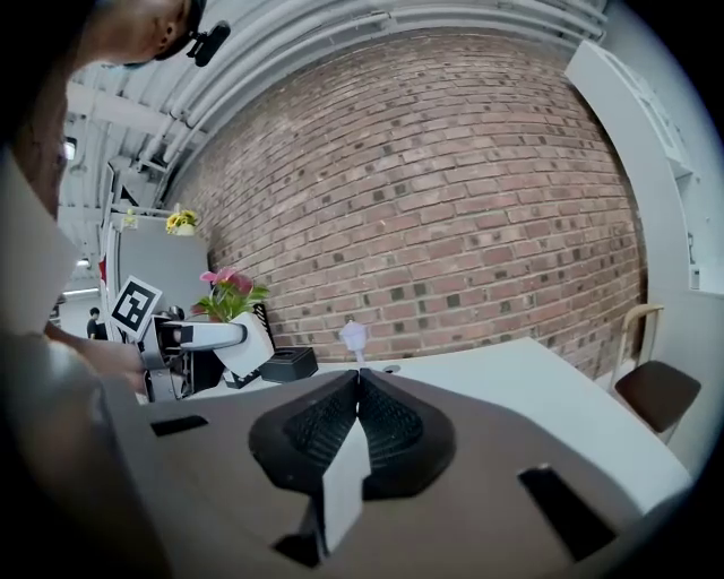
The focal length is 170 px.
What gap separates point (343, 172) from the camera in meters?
0.602

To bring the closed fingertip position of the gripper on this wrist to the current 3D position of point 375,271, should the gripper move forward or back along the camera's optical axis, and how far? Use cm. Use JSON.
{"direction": "forward", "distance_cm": 49.4}

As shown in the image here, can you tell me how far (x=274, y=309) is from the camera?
2.465 feet

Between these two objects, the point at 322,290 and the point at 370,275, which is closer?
the point at 370,275

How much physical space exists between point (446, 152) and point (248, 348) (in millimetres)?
782

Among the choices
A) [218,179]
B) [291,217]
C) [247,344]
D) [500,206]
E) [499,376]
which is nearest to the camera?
[247,344]

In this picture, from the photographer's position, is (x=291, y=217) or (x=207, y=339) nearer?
(x=207, y=339)

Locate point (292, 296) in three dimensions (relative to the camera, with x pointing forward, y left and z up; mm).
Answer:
(713, 304, -43)

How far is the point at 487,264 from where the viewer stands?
0.489 meters

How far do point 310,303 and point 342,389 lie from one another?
0.637m

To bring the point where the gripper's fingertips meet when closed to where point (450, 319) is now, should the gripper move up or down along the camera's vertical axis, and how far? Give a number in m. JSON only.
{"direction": "down", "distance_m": 0.057}

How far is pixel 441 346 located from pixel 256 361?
0.562 m

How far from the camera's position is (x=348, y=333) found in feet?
1.571

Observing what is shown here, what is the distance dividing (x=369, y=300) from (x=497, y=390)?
1.534 ft

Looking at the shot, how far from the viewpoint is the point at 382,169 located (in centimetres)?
55.7

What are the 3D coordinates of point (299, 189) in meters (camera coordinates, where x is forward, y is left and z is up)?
(0.664, 0.276, 0.427)

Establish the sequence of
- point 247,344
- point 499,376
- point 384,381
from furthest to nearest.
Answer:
point 499,376
point 247,344
point 384,381

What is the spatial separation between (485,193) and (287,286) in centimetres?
85.0

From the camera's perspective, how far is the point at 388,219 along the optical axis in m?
0.570

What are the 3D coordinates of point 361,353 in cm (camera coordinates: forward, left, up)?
(49.7, 0.3, -20.1)

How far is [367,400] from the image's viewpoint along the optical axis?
0.093m

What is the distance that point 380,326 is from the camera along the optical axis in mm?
610

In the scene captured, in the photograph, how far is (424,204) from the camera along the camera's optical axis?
53.0 cm

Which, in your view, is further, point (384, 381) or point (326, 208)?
point (326, 208)

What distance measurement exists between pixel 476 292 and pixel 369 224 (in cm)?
43.8

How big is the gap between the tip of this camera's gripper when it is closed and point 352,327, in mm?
388

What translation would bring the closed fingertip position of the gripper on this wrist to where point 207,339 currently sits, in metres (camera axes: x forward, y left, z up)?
(0.046, 0.171, -0.008)
